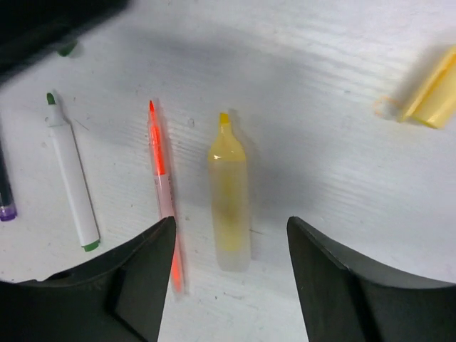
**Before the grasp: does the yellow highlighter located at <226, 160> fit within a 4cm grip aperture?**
Yes.

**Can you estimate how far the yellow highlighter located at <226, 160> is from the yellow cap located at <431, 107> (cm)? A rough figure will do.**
approx 11cm

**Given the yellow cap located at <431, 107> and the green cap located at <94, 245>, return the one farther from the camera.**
The green cap, I'd say.

